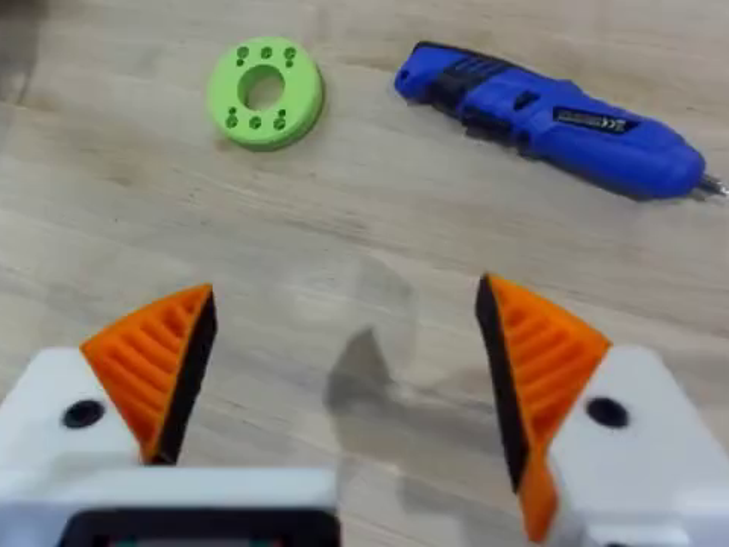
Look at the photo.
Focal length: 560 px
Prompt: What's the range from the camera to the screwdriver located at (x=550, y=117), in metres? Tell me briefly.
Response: From where the picture was taken, the screwdriver located at (x=550, y=117) is about 0.365 m away.

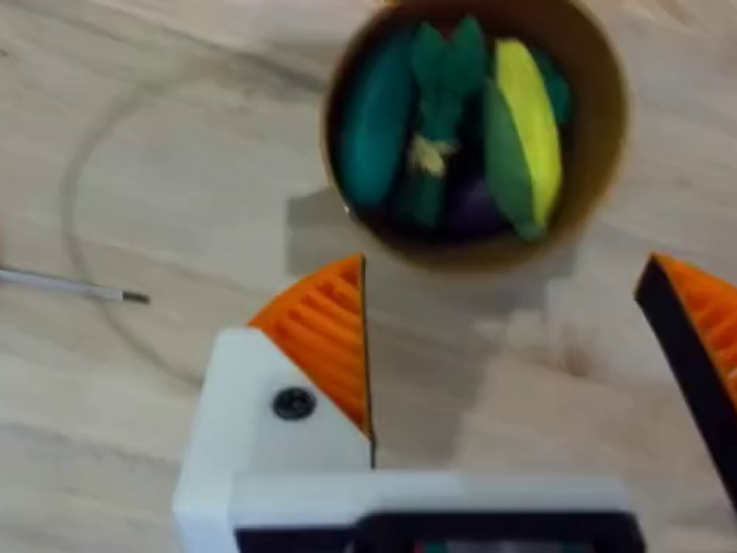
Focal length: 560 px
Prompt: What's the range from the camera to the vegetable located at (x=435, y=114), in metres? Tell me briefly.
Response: From where the picture was taken, the vegetable located at (x=435, y=114) is about 0.294 m away.

